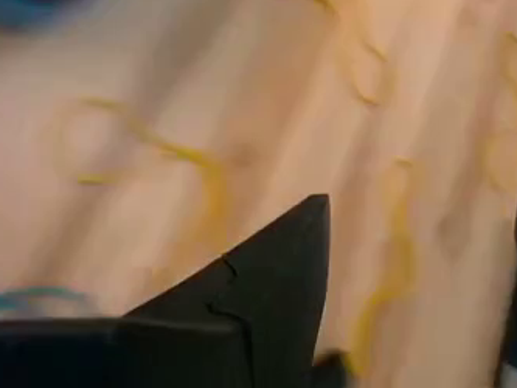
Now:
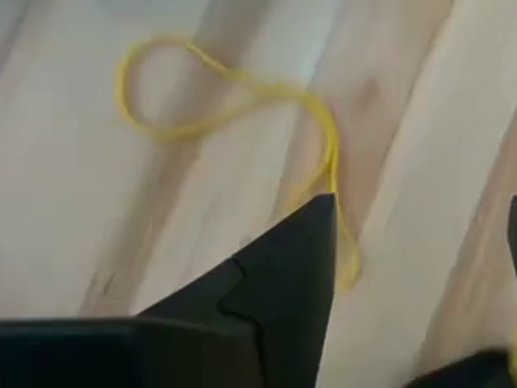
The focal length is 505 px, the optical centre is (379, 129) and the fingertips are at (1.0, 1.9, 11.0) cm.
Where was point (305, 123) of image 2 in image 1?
[196, 176]
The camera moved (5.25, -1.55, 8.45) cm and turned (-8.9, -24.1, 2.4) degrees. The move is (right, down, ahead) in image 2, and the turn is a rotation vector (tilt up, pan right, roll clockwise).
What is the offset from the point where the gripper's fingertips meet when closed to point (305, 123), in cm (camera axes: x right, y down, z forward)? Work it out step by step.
Match in image 1: (196, 176)
Lens distortion: small
Corrected for the turn = (196, 176) rotated by (8.9, 24.1, -2.4) degrees = (417, 99)
Parallax in x = 417 − 305 = 112 px
Pixels from centre = 417 − 379 = 38 px
Depth = (focal length × move right − pixels from centre × move ahead) / parallax = (505 × 5.25 − 38 × 8.45) / 112 = (2651.25 − 321.1) / 112 = 2330.15 / 112 = 20.8 cm
Right of the camera = (x − centre x) × depth / focal length = (305 − 379) × 20.8 / 505 = -3.0 cm
Down from the camera = (y − centre y) × depth / focal length = (123 − 129) × 20.8 / 505 = -0.2 cm
From the fingertips = (right, down, depth) − fingertips = (-3.0, -0.2, 20.8) − (1.0, 1.9, 11.0) = (-4.0, -2.1, 9.8) cm
Is that point where the fingertips would close? no
